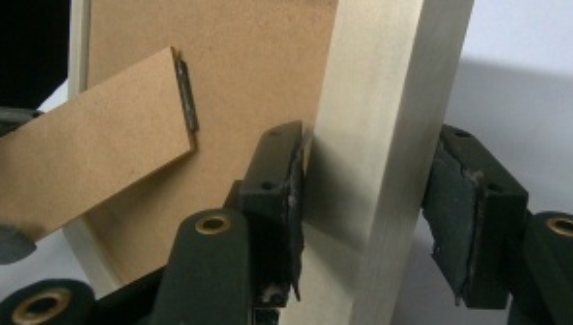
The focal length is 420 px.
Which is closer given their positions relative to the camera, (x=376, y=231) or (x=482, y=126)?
(x=376, y=231)

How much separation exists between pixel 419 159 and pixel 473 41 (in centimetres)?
17.4

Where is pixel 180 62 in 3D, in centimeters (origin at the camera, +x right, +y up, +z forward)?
(-4.4, 4.2, 17.9)

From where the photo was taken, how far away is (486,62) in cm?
21.3

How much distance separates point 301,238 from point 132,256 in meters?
0.167

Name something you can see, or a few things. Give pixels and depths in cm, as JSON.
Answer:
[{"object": "stand", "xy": [76, 147], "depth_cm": 20.2}]

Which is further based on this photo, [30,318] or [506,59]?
[506,59]

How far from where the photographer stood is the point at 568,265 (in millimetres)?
57

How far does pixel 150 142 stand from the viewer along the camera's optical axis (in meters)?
0.178

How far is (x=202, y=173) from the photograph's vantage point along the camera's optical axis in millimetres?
169

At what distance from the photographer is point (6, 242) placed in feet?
0.660

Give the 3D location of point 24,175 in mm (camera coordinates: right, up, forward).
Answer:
(-125, -6, 213)

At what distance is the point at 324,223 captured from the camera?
0.094 m

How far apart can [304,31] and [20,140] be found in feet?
0.567

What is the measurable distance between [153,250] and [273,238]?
148 mm

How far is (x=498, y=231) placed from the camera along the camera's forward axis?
0.072 metres

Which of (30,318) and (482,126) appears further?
(482,126)

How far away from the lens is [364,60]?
8.3 centimetres
